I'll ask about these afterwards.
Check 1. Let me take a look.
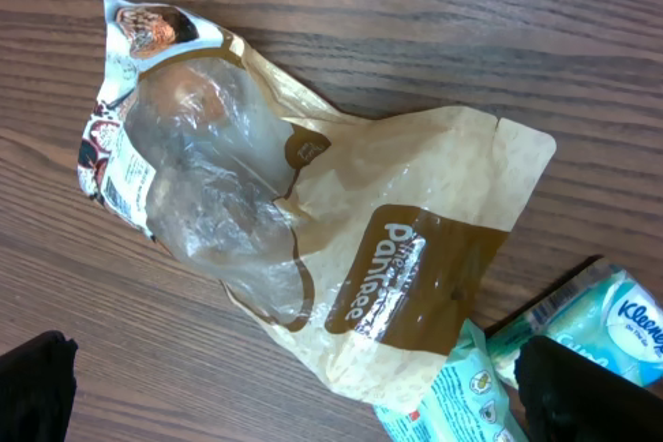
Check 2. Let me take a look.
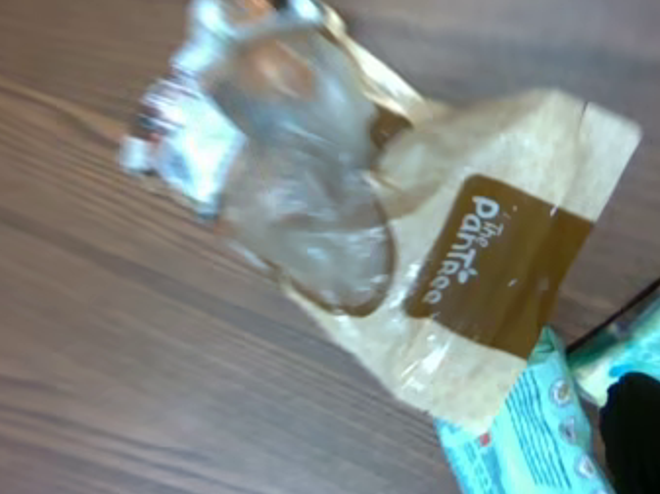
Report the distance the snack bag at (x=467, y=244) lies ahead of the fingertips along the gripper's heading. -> 16.1 cm forward.
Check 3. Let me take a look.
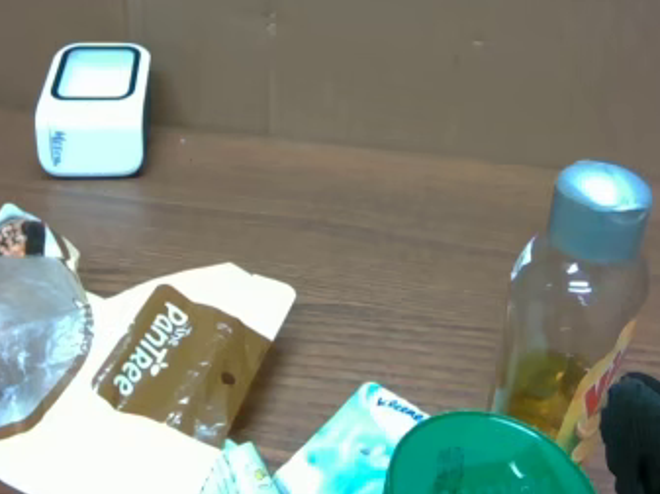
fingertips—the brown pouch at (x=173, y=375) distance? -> 20.9 cm, roughly.
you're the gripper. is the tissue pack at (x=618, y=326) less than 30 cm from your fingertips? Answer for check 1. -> yes
